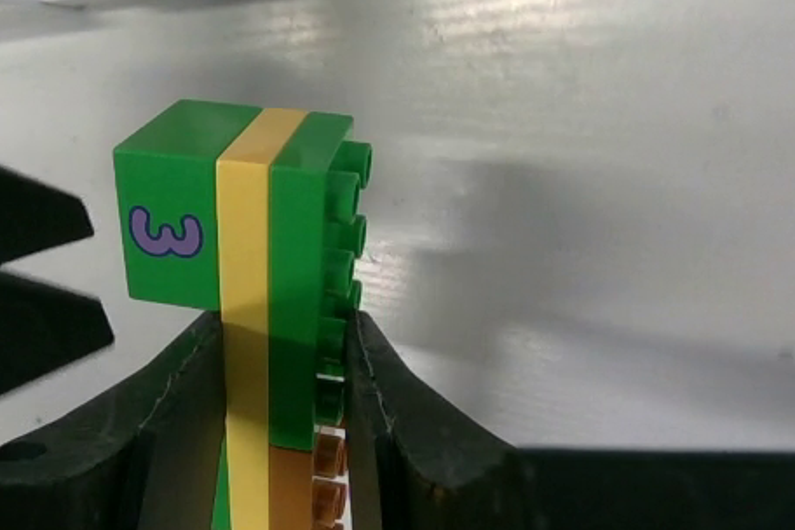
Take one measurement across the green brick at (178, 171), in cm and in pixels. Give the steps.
Real size ≈ 4.3 cm
Edges: (151, 300), (193, 102)
Apparent size = √((193 - 151)² + (300 - 102)²) = 202 px
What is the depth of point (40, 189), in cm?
20.2
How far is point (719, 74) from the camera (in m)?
0.169
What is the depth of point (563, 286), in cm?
19.6
